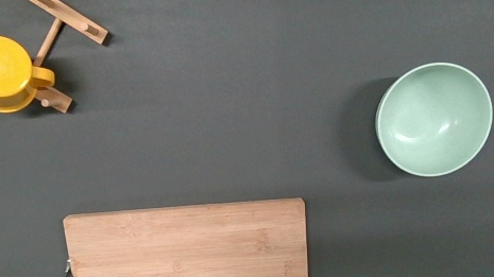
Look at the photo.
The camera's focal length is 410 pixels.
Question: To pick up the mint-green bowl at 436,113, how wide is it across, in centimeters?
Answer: Looks like 13.4 centimeters.

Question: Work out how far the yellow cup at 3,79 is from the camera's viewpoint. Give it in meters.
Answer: The depth is 0.440 meters.

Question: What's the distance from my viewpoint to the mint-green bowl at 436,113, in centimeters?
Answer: Depth: 52.2 centimeters.

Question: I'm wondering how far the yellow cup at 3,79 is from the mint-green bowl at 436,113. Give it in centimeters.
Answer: About 51.6 centimeters.

